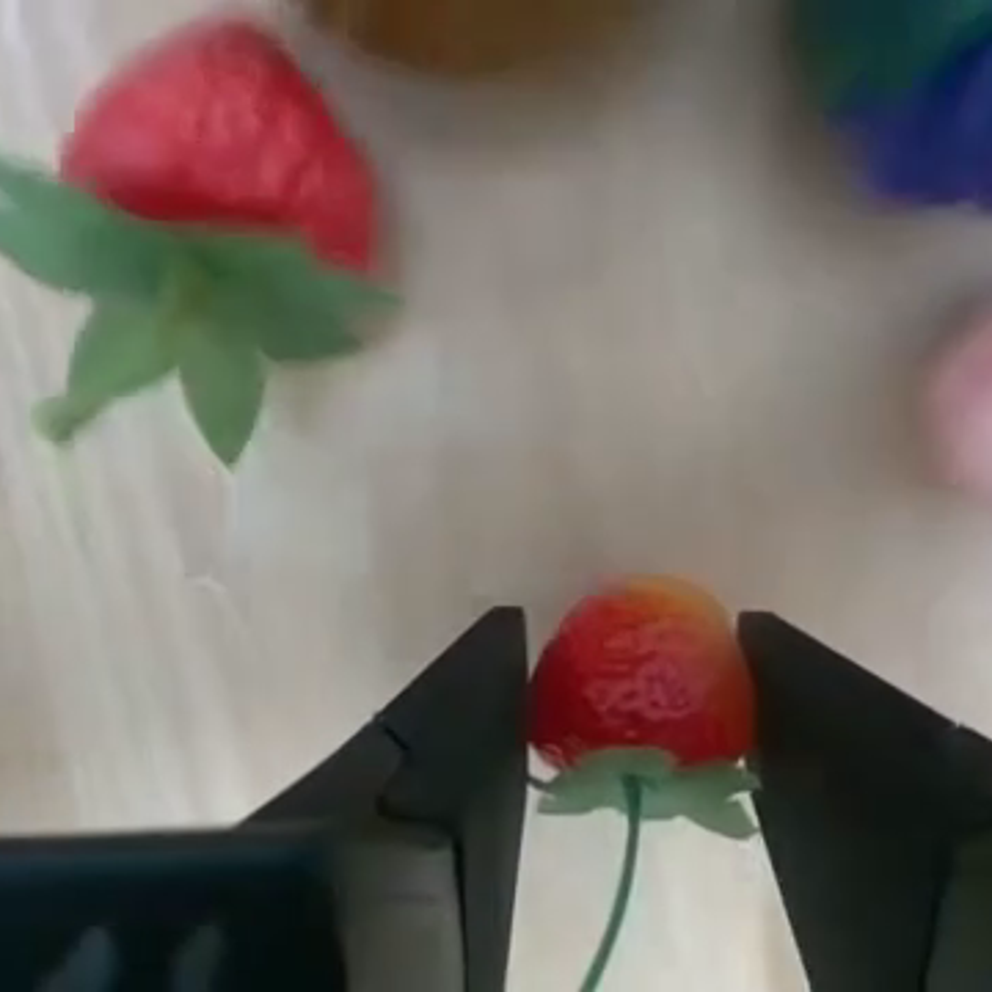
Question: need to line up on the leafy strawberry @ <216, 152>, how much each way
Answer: Lining the jaws up with the leafy strawberry @ <216, 152> requires a translation of 4.2 cm to the left and 5.8 cm up.

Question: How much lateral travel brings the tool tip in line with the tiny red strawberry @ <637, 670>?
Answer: The off-center distance of the tiny red strawberry @ <637, 670> from the gripper centerline is 0.3 cm to the left.

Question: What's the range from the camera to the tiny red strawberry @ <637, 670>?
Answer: In this image, the depth of the tiny red strawberry @ <637, 670> is roughly 9.3 cm.

